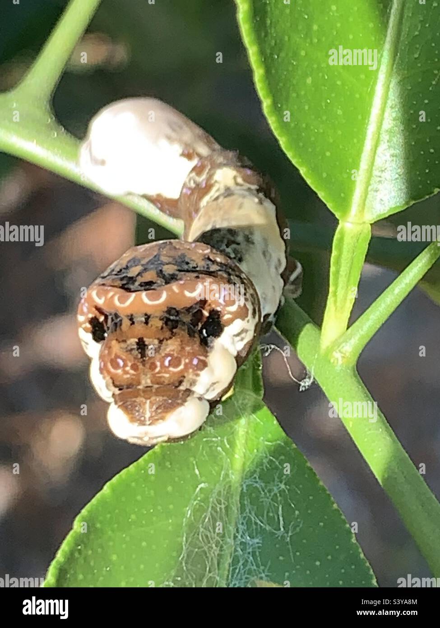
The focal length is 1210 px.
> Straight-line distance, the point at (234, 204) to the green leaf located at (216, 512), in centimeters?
~2.3 cm.
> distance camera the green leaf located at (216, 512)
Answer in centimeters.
~9.1 cm.
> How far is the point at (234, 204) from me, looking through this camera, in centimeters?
~9.3 cm.
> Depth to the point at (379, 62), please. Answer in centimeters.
~8.0 cm.
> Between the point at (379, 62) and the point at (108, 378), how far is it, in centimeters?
~2.7 cm.
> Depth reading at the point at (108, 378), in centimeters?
~7.6 cm.
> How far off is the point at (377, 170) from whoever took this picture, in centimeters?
~8.3 cm.
